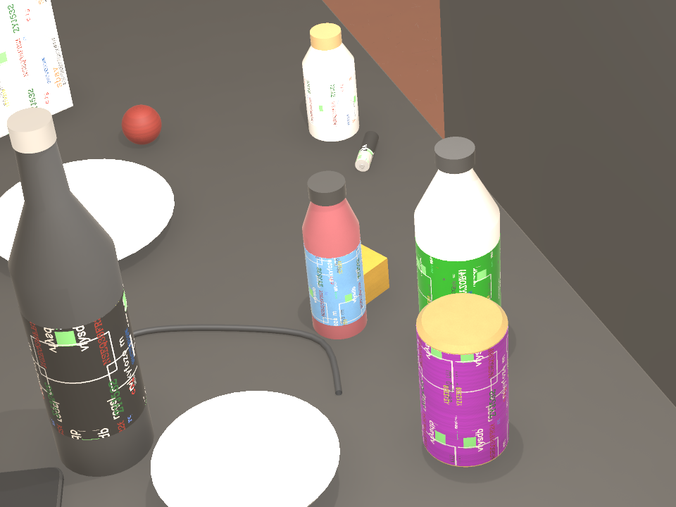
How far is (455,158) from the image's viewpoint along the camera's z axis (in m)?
1.103

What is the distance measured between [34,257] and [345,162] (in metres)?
0.486

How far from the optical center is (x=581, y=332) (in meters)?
1.244

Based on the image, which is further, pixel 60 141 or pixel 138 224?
pixel 60 141

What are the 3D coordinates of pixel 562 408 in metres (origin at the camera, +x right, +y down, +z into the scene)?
(0.175, 0.121, 1.176)

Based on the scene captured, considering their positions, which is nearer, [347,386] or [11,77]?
[347,386]

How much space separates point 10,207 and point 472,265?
49.9 centimetres

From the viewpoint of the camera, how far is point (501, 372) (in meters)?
1.088

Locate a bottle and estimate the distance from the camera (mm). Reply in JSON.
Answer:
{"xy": [74, 313], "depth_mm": 1057}

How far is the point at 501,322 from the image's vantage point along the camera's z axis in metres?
1.077

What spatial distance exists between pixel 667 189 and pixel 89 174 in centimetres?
63.7

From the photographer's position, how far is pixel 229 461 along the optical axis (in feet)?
3.782

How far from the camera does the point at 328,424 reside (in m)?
1.138

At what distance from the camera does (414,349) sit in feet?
4.080

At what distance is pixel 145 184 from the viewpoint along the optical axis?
1436 mm

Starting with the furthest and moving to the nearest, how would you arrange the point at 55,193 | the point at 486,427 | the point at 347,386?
the point at 347,386, the point at 486,427, the point at 55,193

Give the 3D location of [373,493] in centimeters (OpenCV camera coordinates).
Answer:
(2.6, 17.8, 112.2)

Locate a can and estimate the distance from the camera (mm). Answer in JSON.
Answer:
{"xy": [463, 379], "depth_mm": 1074}

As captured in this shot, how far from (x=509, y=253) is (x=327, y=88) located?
0.257 metres
